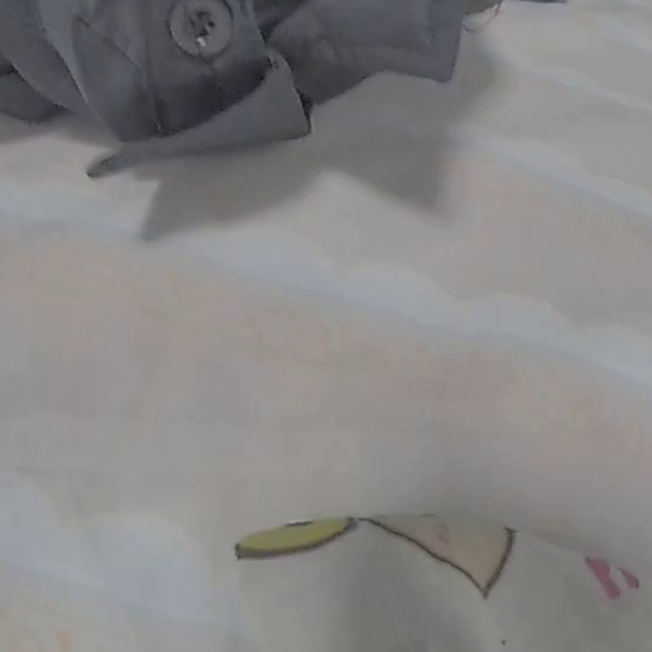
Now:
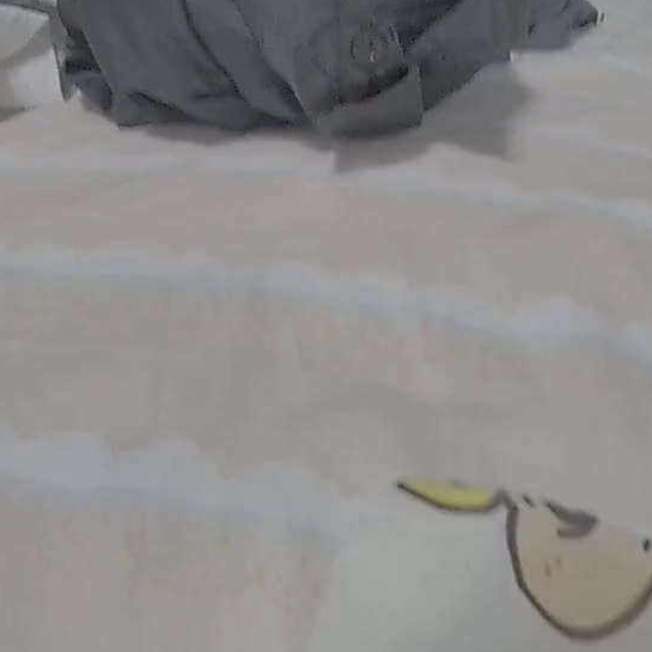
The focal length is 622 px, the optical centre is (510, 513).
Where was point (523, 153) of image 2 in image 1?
[462, 201]
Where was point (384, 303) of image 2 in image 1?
[159, 605]
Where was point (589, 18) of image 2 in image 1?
out of view
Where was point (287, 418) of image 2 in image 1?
out of view
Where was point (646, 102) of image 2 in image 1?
out of view
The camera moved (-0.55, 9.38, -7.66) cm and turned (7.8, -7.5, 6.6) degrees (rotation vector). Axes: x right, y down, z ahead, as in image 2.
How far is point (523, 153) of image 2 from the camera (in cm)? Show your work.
Match in image 1: (462, 201)
Lens distortion: too large to triangulate
Depth ~ 24.7 cm
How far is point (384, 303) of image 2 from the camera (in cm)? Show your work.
Match in image 1: (159, 605)
Lens distortion: too large to triangulate
Depth ~ 17.2 cm
